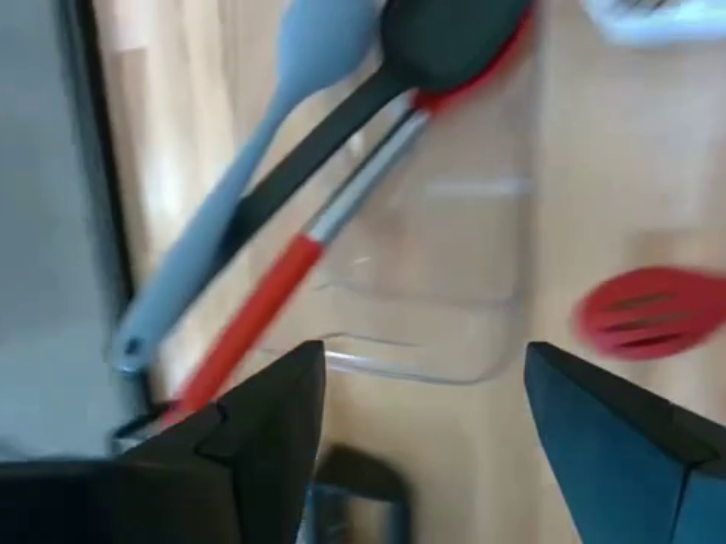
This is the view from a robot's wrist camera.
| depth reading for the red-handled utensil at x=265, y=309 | 10.4 in |
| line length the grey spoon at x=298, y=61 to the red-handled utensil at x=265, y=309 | 5.8 in |
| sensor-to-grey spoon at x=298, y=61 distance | 11.4 in |
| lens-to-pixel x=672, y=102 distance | 10.4 in |
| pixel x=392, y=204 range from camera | 13.5 in |
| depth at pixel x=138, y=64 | 16.2 in |
